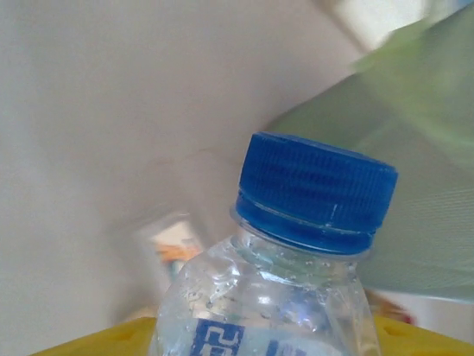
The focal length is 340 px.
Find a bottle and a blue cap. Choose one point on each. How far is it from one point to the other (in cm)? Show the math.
Bottle: pixel (248, 350), depth ≈ 7.6 cm
Blue cap: pixel (317, 196), depth ≈ 7.0 cm
Difference across the image ≈ 3.7 cm
Depth difference = 7.6 - 7.0 = 0.6 cm
Total distance = √(difference across the image² + depth difference²) = √(3.7² + 0.6²) = 3.7 cm
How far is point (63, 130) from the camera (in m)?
0.261
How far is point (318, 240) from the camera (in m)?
0.073
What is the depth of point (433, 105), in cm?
19.0
